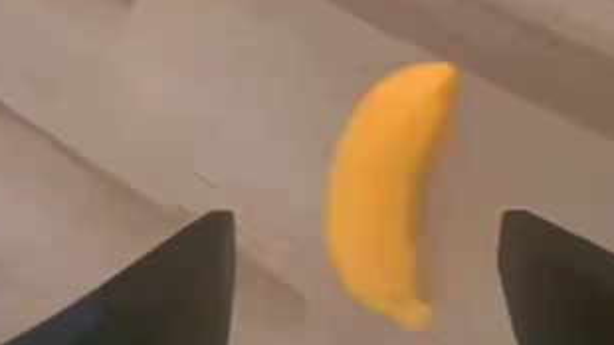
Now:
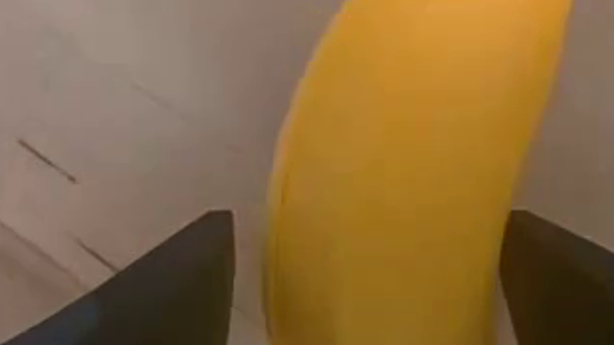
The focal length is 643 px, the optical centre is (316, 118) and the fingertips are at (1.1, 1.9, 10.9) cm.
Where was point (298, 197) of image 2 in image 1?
[336, 187]
